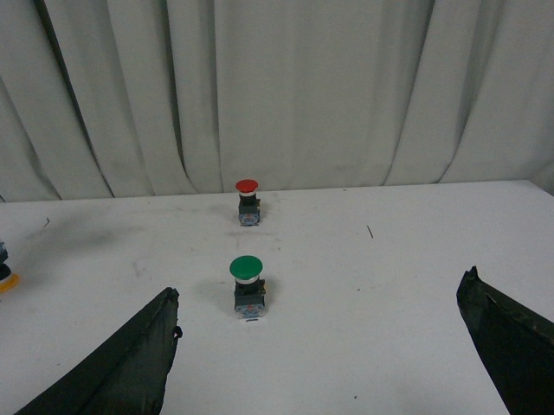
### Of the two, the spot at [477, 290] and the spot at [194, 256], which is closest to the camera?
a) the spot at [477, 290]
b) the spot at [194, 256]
a

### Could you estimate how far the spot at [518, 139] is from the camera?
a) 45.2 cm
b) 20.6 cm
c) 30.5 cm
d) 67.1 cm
d

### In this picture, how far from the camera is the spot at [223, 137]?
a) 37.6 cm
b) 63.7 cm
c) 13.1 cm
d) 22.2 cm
b

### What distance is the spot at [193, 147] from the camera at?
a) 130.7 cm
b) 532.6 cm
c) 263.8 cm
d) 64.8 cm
d

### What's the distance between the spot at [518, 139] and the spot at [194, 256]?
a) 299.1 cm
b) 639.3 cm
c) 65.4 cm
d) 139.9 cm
c

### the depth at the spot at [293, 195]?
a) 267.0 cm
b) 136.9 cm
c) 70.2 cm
c

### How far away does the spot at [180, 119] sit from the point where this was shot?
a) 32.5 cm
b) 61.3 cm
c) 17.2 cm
b

